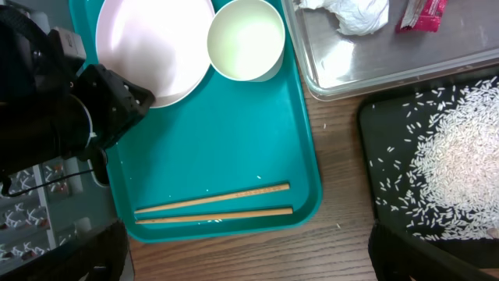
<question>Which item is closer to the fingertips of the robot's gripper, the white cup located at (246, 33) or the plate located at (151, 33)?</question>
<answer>white cup</answer>
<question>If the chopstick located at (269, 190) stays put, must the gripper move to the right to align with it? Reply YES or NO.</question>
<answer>YES</answer>
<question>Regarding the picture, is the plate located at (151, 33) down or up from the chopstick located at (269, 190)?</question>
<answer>up</answer>
